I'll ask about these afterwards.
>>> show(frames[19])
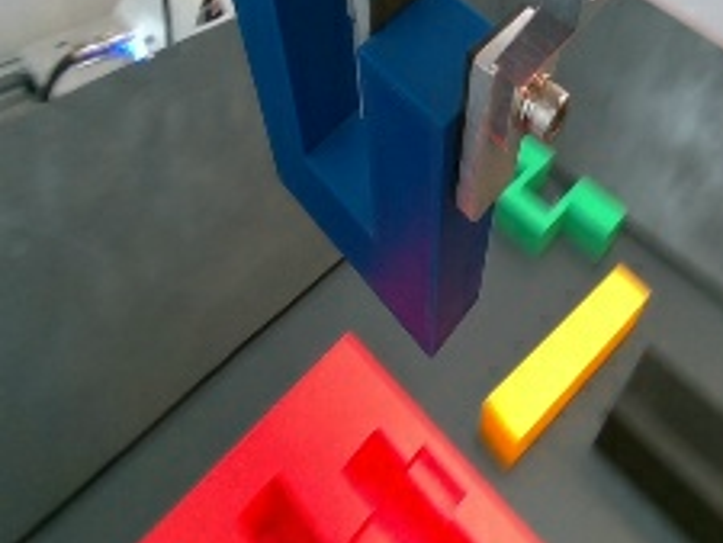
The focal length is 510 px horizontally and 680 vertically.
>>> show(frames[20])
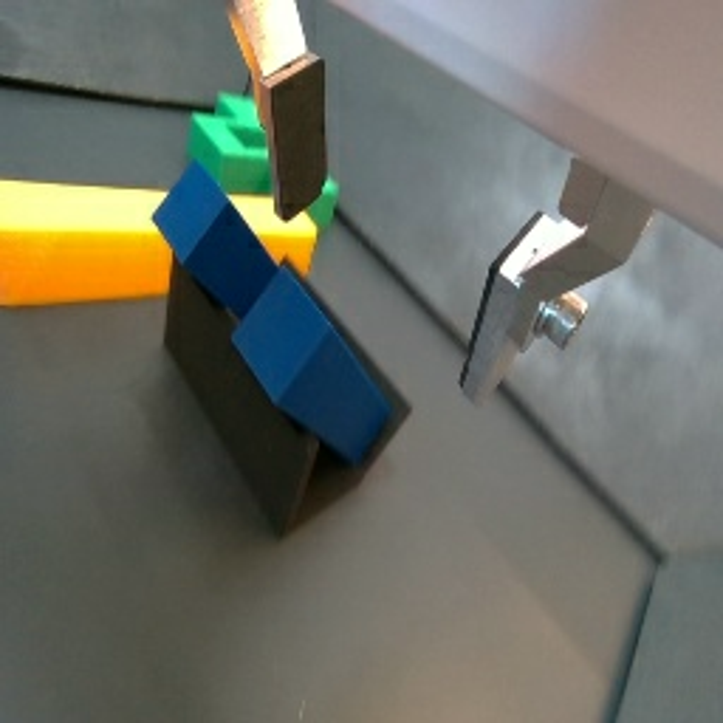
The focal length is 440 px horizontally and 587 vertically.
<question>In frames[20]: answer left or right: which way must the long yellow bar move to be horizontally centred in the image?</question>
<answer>right</answer>
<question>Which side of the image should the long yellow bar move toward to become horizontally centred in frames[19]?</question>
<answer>left</answer>
